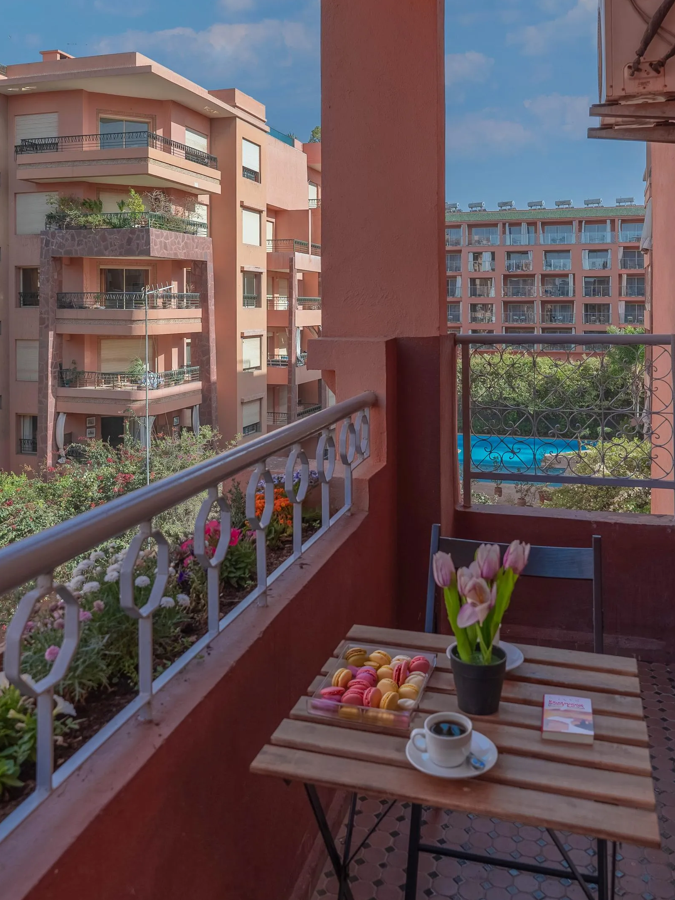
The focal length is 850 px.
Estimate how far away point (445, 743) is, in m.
1.495
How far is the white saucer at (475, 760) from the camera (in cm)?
151.0
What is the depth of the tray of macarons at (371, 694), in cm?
177.0
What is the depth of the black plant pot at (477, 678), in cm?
169.2
